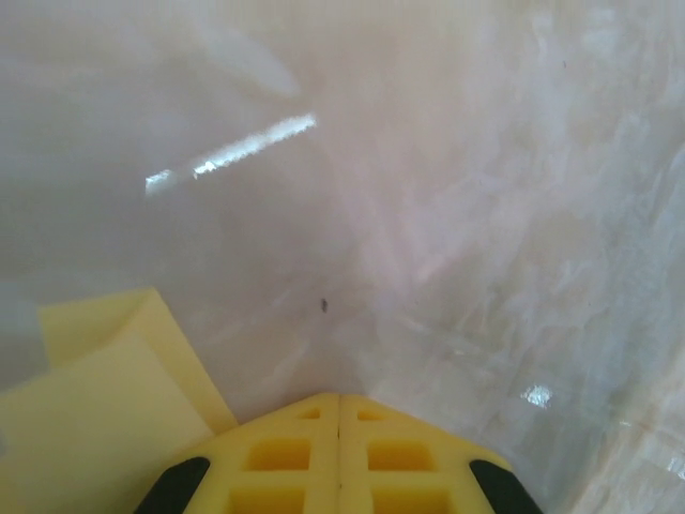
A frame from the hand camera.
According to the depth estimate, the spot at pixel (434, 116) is 9.5 centimeters from the camera.
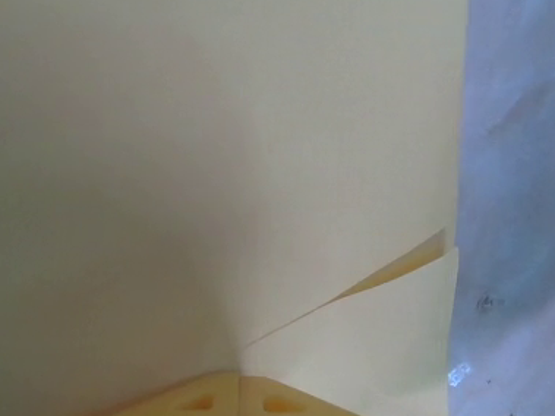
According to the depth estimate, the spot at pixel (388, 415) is 12.6 centimeters from the camera.
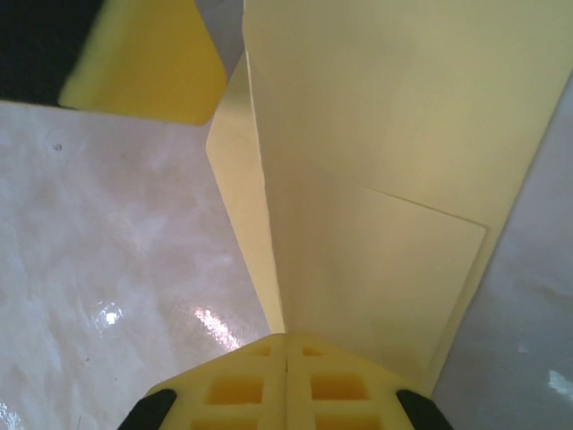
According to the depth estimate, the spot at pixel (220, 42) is 12.9 centimeters from the camera.
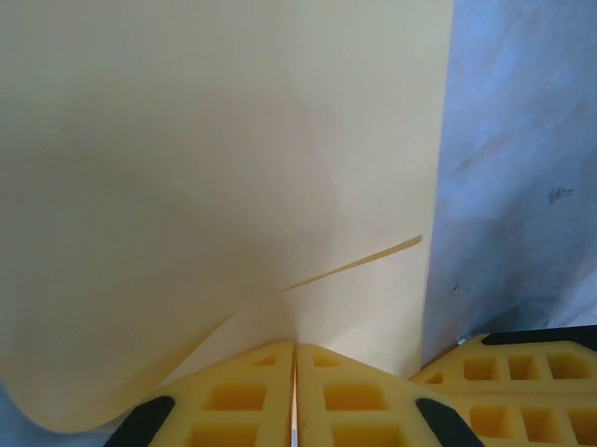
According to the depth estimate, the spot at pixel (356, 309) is 9.8 centimeters from the camera.
